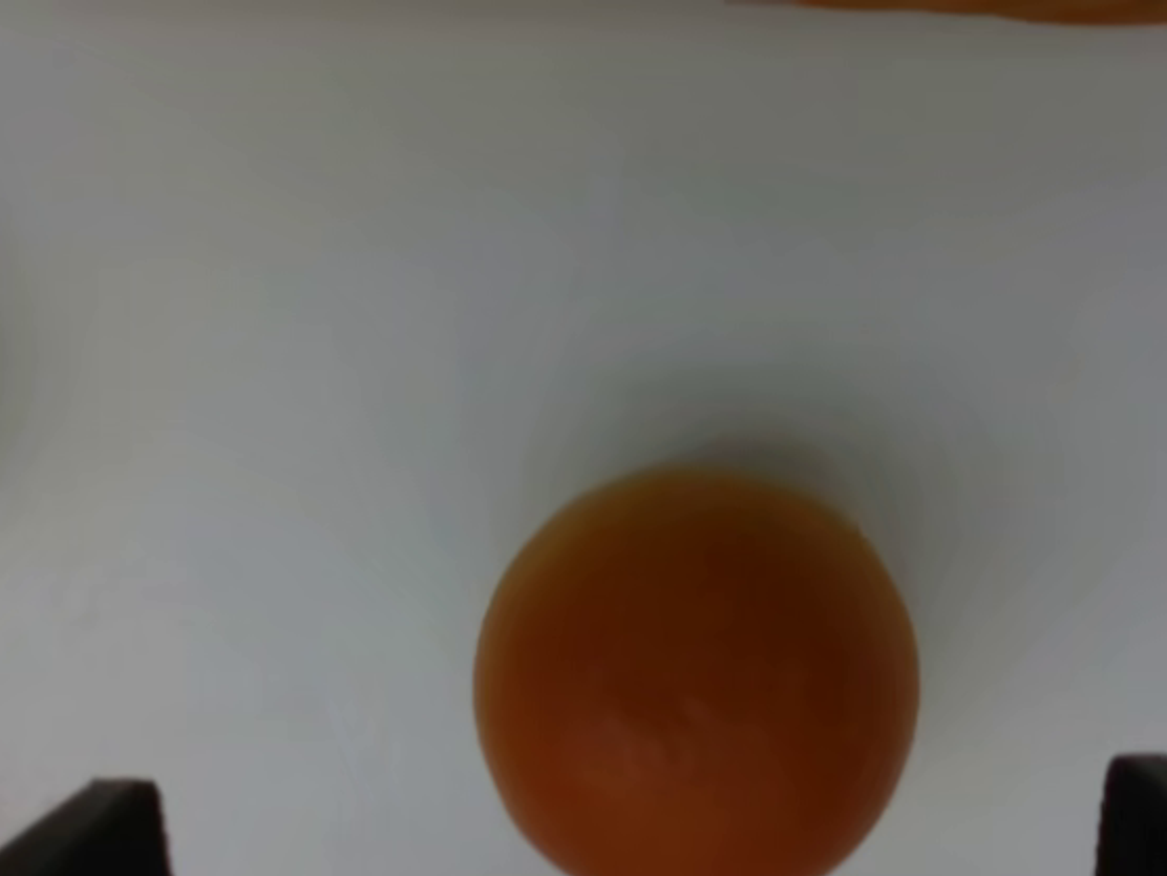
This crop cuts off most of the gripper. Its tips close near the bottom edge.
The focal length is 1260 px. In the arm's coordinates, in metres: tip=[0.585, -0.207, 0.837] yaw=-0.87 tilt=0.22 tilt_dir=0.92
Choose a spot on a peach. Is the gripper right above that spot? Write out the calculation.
Peach: at (693, 681)
Spot straight below the gripper: (640, 654)
Offset right in the picture ≈ 0.007 m
Offset up in the picture ≈ -0.004 m
Picture right, in the arm's axes = (cos(yaw), sin(yaw)) = (cos(-0.87), sin(-0.87)) = (0.645, -0.764)
Picture up, in the arm's axes = (-sin(yaw), cos(yaw)) = (0.764, 0.645)
Move = offset right × picture right + offset up × picture up = 0.007 × (0.645, -0.764) + (-0.004) × (0.764, 0.645) = (0.001, -0.008) m
Target = tip + move = (0.585, -0.207) + (0.001, -0.008) = (0.586, -0.215) m
Distance to move = √(0.001² + (-0.008)²) = 0.008 m
Lined up (within 0.02 m)? 0.008 < 0.02, so yes
